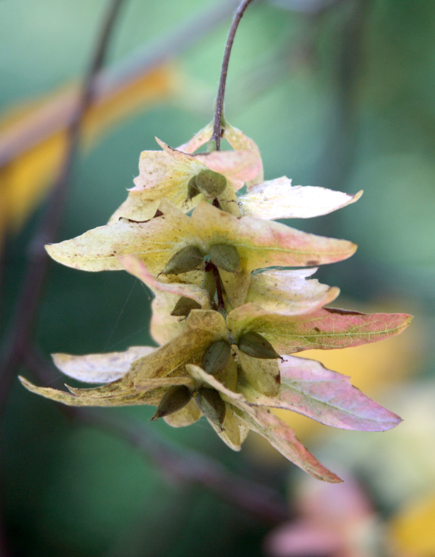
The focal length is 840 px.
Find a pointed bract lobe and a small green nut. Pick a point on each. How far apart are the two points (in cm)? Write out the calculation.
Pointed bract lobe: pixel (202, 237), depth ≈ 14.9 cm
Small green nut: pixel (256, 346), depth ≈ 14.7 cm
Difference in the image plane ≈ 2.2 cm
Depth difference = 14.9 - 14.7 = 0.2 cm
Straight-line distance = √(difference in the image plane² + depth difference²) = √(2.2² + 0.2²) = 2.2 cm
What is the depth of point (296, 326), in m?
0.15
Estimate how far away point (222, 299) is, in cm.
15.3
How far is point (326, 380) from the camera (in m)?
0.15
